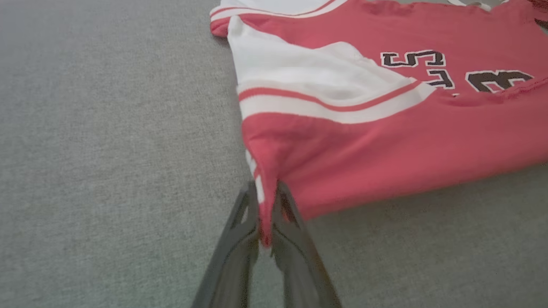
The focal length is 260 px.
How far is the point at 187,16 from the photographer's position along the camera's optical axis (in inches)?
10.14

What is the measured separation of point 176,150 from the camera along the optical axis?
0.154 m

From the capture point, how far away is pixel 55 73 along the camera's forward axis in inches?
7.32

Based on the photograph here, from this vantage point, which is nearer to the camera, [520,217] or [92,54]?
[520,217]

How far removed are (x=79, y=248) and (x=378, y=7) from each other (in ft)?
1.092

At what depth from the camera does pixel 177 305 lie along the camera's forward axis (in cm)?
11.0

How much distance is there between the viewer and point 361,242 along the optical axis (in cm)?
13.9

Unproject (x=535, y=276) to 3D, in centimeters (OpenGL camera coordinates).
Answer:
(15.1, -7.1, -14.5)

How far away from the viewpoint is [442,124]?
6.30 inches

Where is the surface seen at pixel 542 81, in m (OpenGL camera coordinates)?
(0.224, 0.061, -0.218)

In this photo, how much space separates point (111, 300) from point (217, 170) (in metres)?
0.080

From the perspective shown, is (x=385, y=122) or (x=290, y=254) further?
(x=385, y=122)

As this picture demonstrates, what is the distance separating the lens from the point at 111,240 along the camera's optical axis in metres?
0.120

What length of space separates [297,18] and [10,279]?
27.4 cm

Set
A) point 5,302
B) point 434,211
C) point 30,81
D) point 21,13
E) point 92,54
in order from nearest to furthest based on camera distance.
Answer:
point 5,302 < point 434,211 < point 30,81 < point 92,54 < point 21,13

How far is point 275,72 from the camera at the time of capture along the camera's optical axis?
16.6cm

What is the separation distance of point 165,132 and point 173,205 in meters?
0.051

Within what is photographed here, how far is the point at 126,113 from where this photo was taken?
16.7 centimetres

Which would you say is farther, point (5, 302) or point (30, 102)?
point (30, 102)

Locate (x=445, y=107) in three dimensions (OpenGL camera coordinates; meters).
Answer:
(0.109, 0.029, -0.170)

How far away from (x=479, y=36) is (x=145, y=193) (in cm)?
35.7

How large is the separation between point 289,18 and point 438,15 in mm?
185

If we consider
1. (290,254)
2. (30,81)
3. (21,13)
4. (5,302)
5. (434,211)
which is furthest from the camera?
(21,13)
